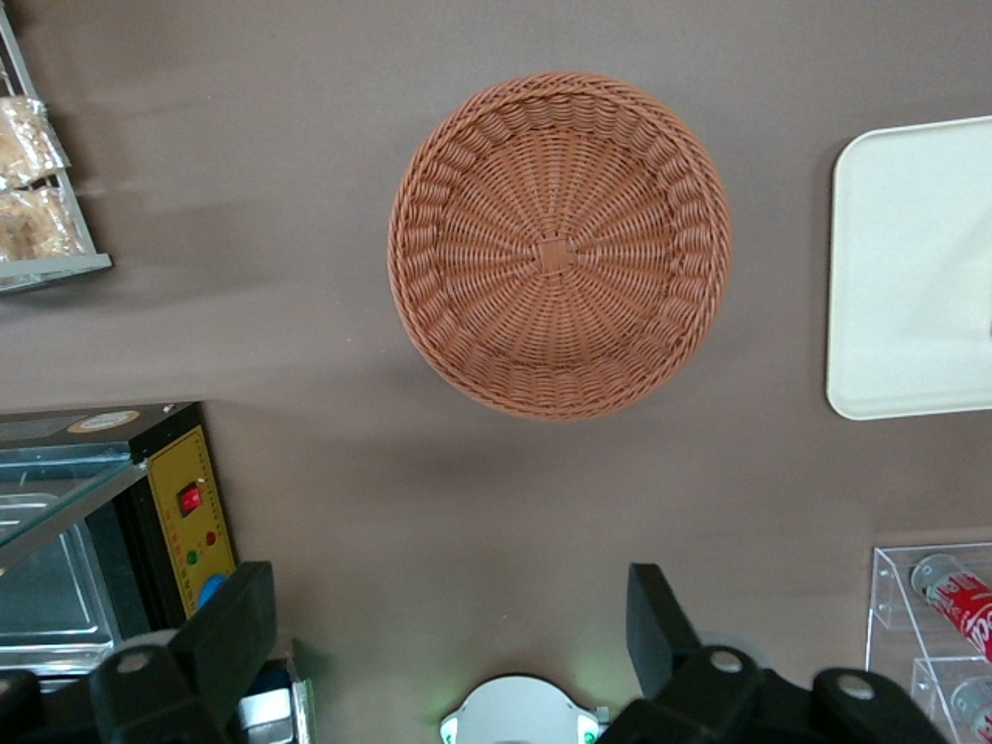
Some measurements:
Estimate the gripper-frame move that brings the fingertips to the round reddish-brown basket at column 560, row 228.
right 69 millimetres / up 124 millimetres / forward 412 millimetres
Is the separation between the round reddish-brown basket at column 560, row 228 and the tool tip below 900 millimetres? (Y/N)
Y
